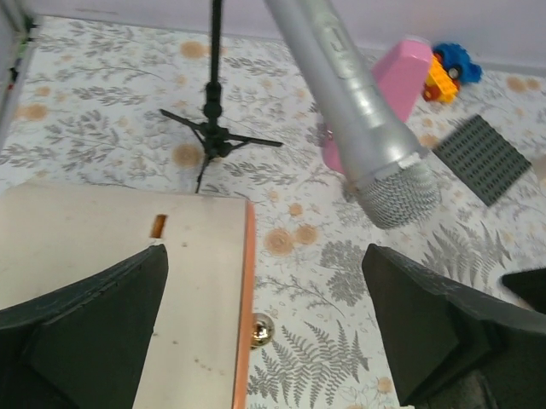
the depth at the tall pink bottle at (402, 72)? Looks like 417 mm.
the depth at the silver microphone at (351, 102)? Looks like 200 mm.
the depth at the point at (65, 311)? Looks like 78 mm.
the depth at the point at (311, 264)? Looks like 495 mm.
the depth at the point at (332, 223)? Looks like 525 mm.
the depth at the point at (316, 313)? Looks like 470 mm.
